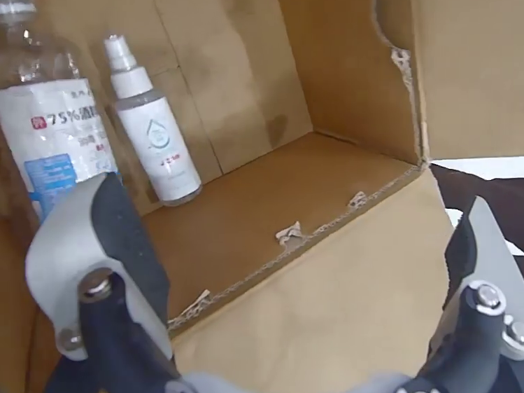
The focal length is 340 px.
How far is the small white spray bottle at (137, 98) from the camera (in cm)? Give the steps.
Physical size ≈ 14.3 cm
Edges: (109, 37), (186, 201)
Apparent size = √((186 − 109)² + (201 − 37)²) = 181 px
Distance = focal length × physical size ÷ apparent size = 340 × 14.3 ÷ 181 = 26.9 cm
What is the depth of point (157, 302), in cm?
9.1
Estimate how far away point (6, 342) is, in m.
0.17
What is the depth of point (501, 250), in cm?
10.0
